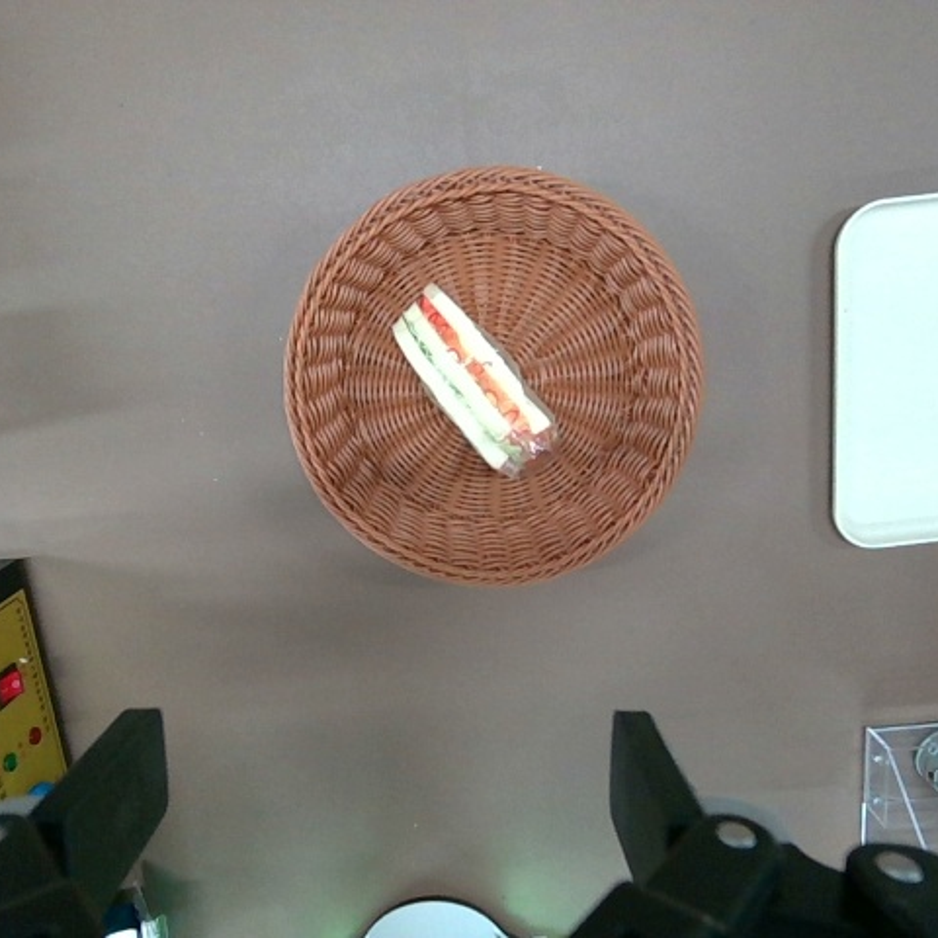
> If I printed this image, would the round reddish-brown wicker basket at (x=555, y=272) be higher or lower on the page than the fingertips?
Higher.
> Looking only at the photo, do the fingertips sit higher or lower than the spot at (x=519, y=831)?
Higher.
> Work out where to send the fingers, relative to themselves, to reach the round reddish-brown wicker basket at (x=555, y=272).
Right: 3.6 inches / up: 5.3 inches / forward: 16.3 inches.
